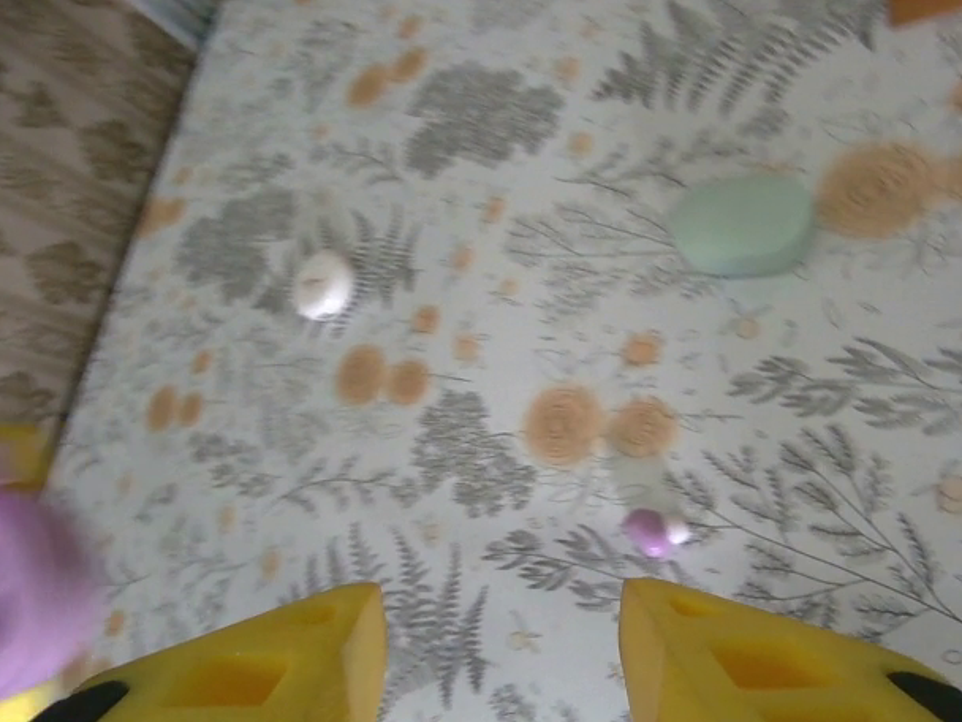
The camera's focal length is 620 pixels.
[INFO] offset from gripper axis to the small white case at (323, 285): left by 111 mm / down by 46 mm
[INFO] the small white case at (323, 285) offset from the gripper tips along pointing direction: 325 mm
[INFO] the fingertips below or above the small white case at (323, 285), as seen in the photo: below
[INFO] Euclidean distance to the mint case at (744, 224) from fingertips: 225 mm
